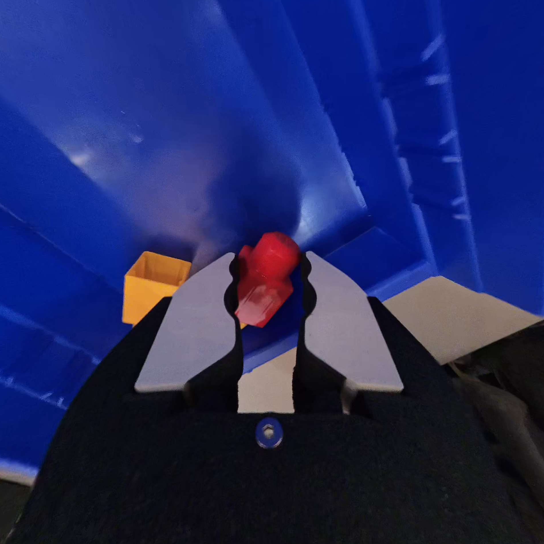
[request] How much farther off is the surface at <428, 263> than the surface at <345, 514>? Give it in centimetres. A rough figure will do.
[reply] 9
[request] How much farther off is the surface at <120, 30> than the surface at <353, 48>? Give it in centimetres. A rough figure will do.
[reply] 2
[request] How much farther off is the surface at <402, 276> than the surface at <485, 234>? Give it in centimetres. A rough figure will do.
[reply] 5
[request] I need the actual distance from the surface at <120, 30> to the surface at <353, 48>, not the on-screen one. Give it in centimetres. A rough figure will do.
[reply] 10
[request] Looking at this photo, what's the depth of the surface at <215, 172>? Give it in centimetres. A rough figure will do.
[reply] 14
